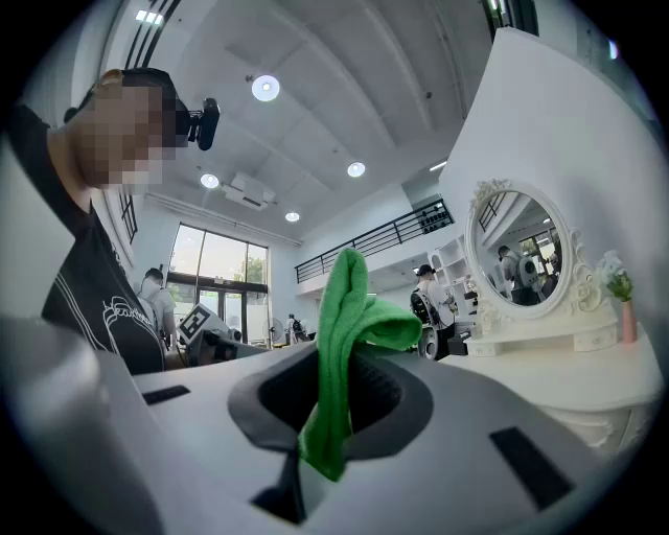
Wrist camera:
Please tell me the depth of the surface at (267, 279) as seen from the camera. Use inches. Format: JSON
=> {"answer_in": 231.2}
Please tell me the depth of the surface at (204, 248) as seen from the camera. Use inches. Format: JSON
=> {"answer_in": 173.9}
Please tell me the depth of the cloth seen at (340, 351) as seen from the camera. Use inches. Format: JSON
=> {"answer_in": 3.5}
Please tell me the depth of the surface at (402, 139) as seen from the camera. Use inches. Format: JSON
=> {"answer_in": 154.0}
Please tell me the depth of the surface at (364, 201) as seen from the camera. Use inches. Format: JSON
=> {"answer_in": 214.5}
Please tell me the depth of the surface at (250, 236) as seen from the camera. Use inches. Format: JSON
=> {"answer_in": 225.4}
